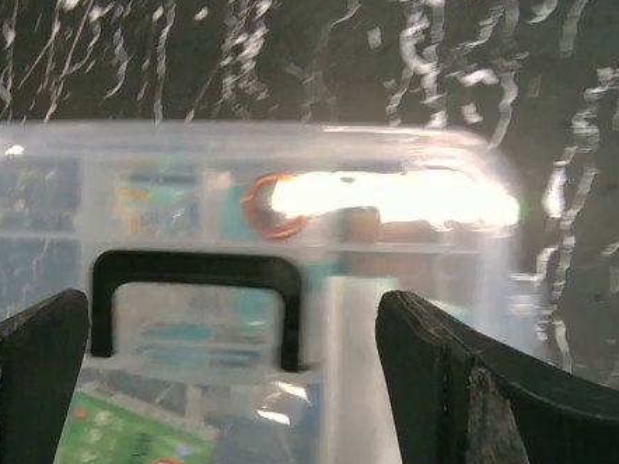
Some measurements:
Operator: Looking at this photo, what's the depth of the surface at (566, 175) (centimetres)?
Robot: The surface at (566, 175) sits about 31.4 cm away.
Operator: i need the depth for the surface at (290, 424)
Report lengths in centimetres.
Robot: Around 19.6 cm.
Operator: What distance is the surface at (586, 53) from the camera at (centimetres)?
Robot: About 31.3 cm from the camera.
